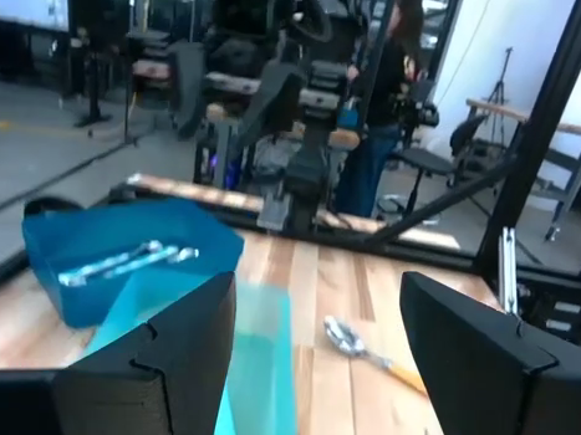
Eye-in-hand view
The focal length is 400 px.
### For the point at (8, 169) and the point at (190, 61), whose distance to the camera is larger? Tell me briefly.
The point at (8, 169) is further away.

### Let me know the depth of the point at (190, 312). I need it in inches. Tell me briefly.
3.1 inches or so.

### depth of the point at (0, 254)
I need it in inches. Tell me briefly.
It's roughly 74.6 inches from the lens.

